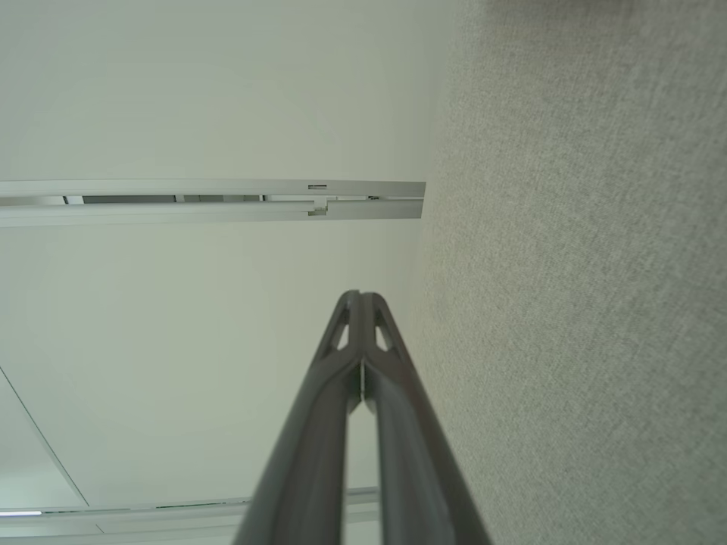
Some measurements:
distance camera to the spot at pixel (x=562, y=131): 17.9 centimeters
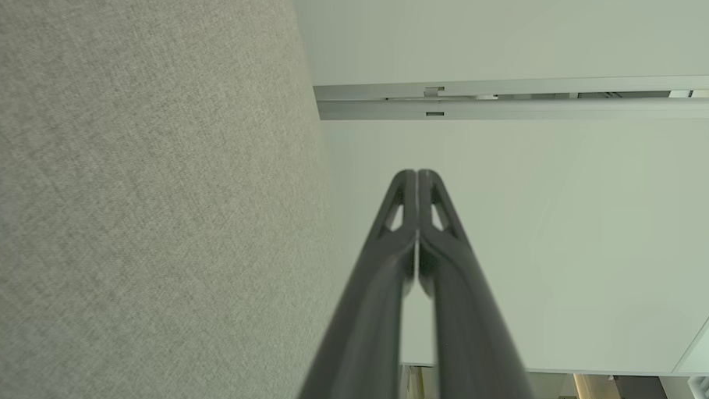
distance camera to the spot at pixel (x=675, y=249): 81.4 centimeters
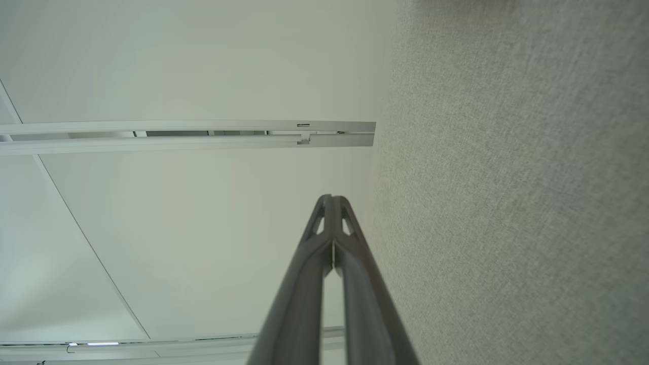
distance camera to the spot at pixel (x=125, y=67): 54.8 centimeters
